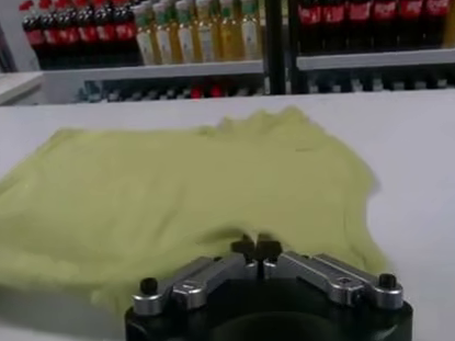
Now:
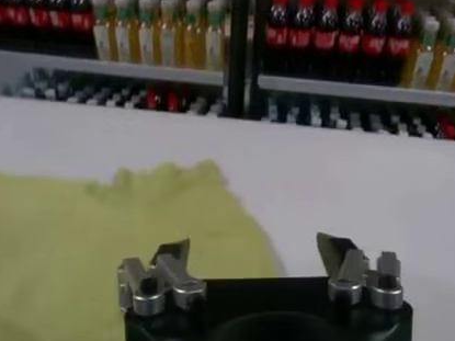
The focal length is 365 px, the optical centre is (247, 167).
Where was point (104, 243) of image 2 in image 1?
[183, 208]
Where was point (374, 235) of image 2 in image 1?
[434, 178]
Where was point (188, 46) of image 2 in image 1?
[225, 39]
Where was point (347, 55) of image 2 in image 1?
[384, 23]
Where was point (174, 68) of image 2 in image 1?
[215, 62]
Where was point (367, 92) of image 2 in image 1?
[410, 58]
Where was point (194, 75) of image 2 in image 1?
[235, 66]
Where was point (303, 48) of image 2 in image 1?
[338, 23]
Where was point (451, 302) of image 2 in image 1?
out of view
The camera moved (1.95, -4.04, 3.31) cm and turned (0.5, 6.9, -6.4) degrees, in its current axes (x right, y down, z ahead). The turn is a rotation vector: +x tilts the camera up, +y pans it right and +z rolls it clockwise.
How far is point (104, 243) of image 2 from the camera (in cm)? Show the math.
In image 1: (183, 208)
Lens distortion: small
Corrected for the turn = (183, 208) rotated by (-0.5, -6.9, 6.4) degrees = (132, 202)
Parallax in y = 202 - 243 = -41 px
Pixels from centre = 202 - 167 = 35 px
Depth = (focal length · move down - pixels from centre · move ahead) / parallax = (365 · (-4.04) - 35 · 3.31) / (-41) = (-1474.6 - 115.85) / (-41) = -1590.45 / (-41) = 38.8 cm
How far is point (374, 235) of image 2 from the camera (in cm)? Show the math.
In image 1: (434, 178)
Lens distortion: small
Corrected for the turn = (434, 178) rotated by (-0.5, -6.9, 6.4) degrees = (379, 198)
Parallax in y = 198 - 235 = -37 px
Pixels from centre = 198 - 167 = 31 px
Depth = (focal length · move down - pixels from centre · move ahead) / parallax = (365 · (-4.04) - 31 · 3.31) / (-37) = (-1474.6 - 102.61) / (-37) = -1577.21 / (-37) = 42.6 cm
